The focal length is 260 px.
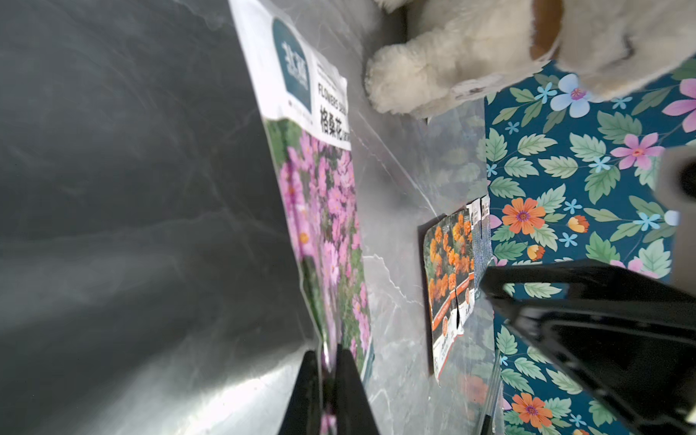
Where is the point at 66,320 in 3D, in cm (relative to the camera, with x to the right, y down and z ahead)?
(-8.4, 2.9, 7.1)

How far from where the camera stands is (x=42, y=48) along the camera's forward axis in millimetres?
69

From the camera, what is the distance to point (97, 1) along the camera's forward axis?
7.8cm

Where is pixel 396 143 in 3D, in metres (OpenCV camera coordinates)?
(0.046, -0.067, 0.252)

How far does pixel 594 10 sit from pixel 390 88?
0.373 feet

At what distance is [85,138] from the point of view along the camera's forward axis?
7.5 centimetres

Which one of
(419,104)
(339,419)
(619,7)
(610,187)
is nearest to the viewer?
(339,419)

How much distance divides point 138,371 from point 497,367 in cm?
84.5

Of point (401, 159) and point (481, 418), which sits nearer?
point (401, 159)

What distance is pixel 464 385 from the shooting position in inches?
17.31

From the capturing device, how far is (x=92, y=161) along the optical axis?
0.076 meters

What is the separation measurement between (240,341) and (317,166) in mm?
84

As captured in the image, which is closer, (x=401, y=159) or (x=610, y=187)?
(x=401, y=159)

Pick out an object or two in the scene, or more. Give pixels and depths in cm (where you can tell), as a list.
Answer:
- white plush dog (455, 65): 19.1 cm
- marigold packets (449, 272): 37.6 cm
- table (117, 186): 8.1 cm
- pink packet (319, 193)

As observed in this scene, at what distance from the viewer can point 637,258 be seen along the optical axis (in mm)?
574

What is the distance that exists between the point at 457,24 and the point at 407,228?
0.529 ft

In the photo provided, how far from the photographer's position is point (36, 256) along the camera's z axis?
0.067 m

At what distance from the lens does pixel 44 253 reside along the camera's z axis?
6.8 cm
